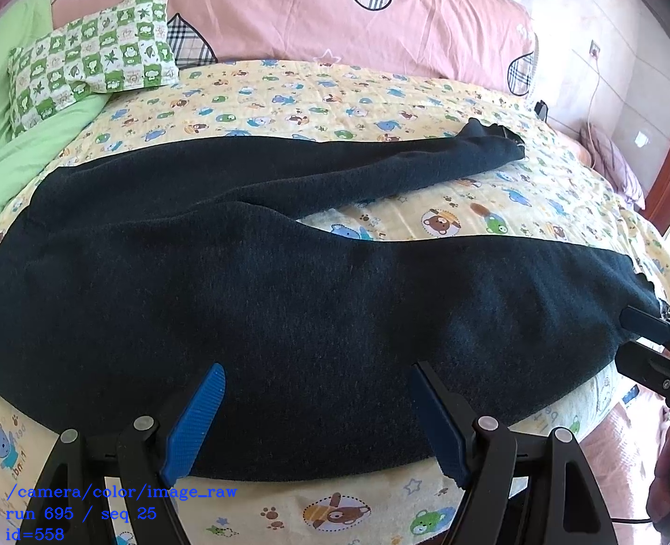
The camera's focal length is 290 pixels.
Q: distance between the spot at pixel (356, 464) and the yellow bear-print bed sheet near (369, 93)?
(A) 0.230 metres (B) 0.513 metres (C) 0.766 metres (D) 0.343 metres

(B) 0.513 metres

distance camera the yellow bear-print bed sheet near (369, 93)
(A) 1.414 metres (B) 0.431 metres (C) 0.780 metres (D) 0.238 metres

(B) 0.431 metres

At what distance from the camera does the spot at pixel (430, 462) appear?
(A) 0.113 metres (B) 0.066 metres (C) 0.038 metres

(A) 0.113 metres

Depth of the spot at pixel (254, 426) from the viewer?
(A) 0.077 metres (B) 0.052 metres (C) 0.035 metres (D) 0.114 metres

(D) 0.114 metres

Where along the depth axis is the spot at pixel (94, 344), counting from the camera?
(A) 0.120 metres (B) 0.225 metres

(A) 0.120 metres

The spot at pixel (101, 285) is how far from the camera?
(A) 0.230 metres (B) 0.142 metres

(B) 0.142 metres

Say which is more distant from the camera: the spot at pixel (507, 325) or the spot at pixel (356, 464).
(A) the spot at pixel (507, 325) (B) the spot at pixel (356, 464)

(A) the spot at pixel (507, 325)

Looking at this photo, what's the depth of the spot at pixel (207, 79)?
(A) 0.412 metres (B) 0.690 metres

(A) 0.412 metres

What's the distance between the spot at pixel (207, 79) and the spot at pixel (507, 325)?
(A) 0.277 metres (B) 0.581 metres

(B) 0.581 metres

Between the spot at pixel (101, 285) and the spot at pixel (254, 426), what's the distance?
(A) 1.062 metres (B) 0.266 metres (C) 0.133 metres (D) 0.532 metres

(C) 0.133 metres

